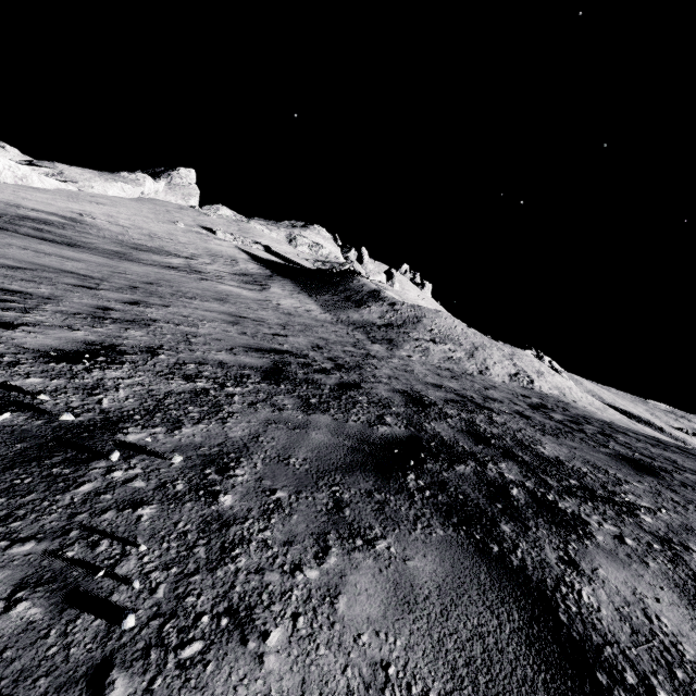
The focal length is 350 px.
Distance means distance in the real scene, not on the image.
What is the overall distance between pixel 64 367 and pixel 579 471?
16.0ft

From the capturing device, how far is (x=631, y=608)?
1.60 metres

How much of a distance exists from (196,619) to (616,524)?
8.92 ft

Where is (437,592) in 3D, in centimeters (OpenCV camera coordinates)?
(36, 99, 141)

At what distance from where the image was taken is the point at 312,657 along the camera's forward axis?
1033 mm

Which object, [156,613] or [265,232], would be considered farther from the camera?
[265,232]

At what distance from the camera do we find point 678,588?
1835mm

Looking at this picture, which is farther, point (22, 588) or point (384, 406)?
point (384, 406)

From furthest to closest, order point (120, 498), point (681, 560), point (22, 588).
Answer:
point (681, 560) > point (120, 498) > point (22, 588)

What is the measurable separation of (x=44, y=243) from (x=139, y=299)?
7.09m

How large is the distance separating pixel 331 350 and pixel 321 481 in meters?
6.85

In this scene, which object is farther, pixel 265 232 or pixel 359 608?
pixel 265 232

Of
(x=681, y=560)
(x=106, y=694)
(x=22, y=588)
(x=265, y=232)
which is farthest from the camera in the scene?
(x=265, y=232)

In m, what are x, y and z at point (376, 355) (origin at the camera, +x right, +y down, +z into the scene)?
(0.92, 0.22, 11.07)

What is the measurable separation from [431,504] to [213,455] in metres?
1.37

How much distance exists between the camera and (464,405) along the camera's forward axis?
6215mm

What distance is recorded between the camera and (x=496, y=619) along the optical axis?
4.39 ft

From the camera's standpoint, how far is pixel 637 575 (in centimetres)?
185

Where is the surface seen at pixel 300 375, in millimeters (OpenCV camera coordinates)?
(-708, 415, 5211)

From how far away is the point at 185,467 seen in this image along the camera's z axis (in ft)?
6.36

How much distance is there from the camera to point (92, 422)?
2229 millimetres

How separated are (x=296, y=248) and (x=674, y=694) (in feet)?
162

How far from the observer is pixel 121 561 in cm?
122
